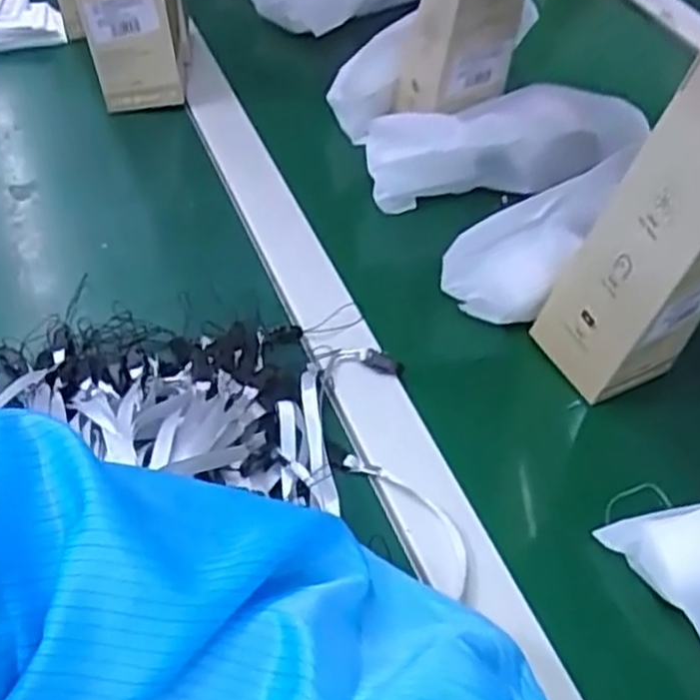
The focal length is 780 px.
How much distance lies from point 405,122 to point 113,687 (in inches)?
16.89

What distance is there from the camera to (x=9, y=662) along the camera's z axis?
0.790 feet

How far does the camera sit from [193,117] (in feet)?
2.238

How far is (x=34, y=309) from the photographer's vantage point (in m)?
0.483

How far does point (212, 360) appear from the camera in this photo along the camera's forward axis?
0.440 m

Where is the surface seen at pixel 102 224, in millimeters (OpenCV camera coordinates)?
(-179, -90, 554)

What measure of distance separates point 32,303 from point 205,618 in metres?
0.302

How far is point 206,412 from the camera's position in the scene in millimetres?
400

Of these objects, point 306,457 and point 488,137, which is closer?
point 306,457

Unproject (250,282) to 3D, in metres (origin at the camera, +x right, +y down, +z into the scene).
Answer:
(-0.065, -0.042, 0.496)

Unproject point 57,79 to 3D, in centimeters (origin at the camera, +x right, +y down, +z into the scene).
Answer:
(-26.7, -24.5, 70.5)

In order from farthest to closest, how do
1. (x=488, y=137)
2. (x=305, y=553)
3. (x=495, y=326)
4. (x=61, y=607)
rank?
(x=488, y=137)
(x=495, y=326)
(x=305, y=553)
(x=61, y=607)

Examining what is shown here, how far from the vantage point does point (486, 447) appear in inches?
23.04

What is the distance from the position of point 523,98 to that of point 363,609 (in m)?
0.420

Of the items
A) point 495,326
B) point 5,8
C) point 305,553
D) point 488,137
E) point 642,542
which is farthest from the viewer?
point 5,8

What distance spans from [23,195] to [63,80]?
0.195m

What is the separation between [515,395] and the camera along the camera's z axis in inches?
21.04

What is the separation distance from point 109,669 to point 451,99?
0.495 meters

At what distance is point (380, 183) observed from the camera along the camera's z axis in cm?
57.7

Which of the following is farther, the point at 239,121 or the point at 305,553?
the point at 239,121

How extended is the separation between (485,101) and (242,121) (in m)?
0.208

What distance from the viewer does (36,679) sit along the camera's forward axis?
0.765 ft

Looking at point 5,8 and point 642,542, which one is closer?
point 642,542
